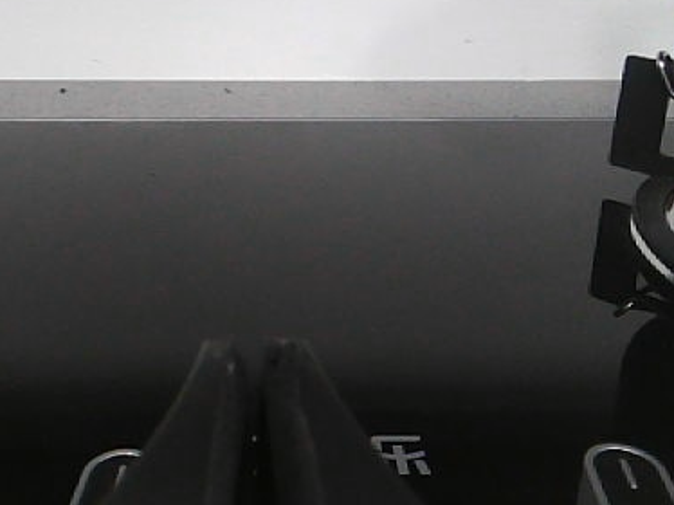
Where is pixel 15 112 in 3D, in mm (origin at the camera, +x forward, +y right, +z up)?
(493, -185, 79)

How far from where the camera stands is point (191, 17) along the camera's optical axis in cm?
53.9

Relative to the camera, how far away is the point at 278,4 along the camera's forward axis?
0.54m

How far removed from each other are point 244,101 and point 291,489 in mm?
462

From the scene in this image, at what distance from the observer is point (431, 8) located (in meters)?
0.55

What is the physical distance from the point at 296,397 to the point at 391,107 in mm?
445

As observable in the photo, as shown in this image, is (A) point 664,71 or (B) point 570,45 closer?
(A) point 664,71

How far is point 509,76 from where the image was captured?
1.908 ft

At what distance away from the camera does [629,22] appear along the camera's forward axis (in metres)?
0.57

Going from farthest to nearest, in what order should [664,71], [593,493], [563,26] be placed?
[563,26], [664,71], [593,493]

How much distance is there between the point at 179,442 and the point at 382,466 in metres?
0.02

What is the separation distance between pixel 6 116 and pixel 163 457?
453 mm

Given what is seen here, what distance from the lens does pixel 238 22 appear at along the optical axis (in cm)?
54.4

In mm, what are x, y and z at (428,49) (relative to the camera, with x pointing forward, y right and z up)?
(567, 59, 130)

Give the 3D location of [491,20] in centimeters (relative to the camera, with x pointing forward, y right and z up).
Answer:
(56.3, 9.8, 14.7)

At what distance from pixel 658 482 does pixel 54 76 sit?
46.1cm

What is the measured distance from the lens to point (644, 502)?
18.0 cm

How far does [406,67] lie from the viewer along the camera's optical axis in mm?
571

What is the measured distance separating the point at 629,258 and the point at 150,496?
0.32 metres

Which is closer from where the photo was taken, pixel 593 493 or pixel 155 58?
pixel 593 493

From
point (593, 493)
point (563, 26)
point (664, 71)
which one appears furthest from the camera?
point (563, 26)

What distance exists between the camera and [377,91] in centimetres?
55.0
